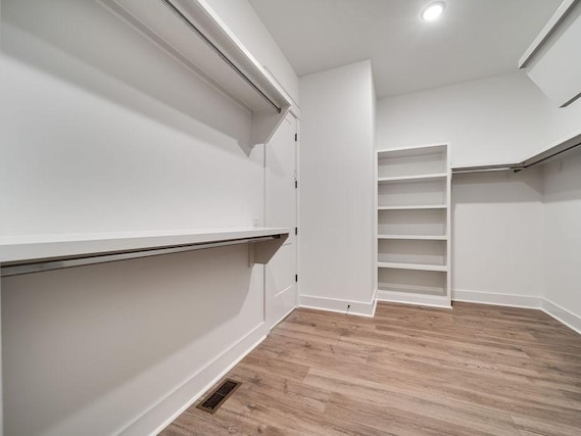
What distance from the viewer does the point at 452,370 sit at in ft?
5.16

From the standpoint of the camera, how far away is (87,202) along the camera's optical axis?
88cm

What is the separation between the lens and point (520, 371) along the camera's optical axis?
5.10ft

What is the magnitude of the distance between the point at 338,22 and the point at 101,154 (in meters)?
2.15

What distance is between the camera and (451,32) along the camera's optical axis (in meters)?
2.13

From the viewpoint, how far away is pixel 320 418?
121 cm

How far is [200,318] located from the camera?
1.39 m

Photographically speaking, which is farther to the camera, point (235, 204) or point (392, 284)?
point (392, 284)

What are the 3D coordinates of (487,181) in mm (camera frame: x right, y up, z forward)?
(2380, 446, 2833)

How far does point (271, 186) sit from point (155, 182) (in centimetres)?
115

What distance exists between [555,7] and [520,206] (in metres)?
1.85

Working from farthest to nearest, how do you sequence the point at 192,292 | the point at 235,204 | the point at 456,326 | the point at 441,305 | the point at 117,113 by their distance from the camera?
1. the point at 441,305
2. the point at 456,326
3. the point at 235,204
4. the point at 192,292
5. the point at 117,113

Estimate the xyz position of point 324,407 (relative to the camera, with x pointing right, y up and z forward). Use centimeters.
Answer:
(18, -102, 128)

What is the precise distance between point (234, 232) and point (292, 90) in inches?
83.3

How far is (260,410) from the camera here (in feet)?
4.12

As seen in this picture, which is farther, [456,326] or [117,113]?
[456,326]

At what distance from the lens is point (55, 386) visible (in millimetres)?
812

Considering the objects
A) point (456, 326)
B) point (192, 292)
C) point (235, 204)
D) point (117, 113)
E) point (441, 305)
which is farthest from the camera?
point (441, 305)

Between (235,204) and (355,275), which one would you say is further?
(355,275)

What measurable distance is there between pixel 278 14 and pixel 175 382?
8.85ft

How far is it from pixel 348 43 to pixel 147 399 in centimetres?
303

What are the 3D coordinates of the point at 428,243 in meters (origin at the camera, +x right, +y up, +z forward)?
(1.72, -0.32, 2.94)

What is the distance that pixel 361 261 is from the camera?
8.28ft
